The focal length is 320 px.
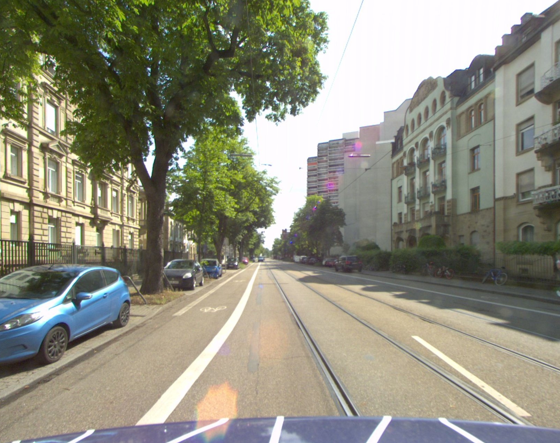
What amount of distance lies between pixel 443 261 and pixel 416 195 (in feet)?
48.1

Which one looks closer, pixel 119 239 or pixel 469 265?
pixel 469 265

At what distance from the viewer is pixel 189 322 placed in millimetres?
8241

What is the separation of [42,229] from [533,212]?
31.9m

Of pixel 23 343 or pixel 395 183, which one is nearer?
pixel 23 343

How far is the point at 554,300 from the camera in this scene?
437 inches

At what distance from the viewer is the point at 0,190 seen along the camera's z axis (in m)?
17.3

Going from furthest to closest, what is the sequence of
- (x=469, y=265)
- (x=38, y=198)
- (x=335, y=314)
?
(x=469, y=265), (x=38, y=198), (x=335, y=314)

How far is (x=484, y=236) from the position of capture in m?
25.7

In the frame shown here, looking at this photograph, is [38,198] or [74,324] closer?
[74,324]

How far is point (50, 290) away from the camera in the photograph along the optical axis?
21.2ft

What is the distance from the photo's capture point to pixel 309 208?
7214 cm

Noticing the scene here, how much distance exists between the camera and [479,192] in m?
27.2

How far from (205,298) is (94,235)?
18329 millimetres

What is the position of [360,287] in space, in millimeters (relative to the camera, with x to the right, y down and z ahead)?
(4271, 3498, 16367)

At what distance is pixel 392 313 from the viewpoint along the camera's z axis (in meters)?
8.80

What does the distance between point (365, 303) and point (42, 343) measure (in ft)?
29.1

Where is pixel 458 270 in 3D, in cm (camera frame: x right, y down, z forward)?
(1351, 380, 2360)

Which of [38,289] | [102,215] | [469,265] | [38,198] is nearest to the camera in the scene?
[38,289]

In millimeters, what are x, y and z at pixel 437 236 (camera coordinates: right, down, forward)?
(12728, 1320, 25567)

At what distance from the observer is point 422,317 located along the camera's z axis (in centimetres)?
828

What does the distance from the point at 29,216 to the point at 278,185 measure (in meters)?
17.1

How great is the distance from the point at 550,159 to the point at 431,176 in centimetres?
1399
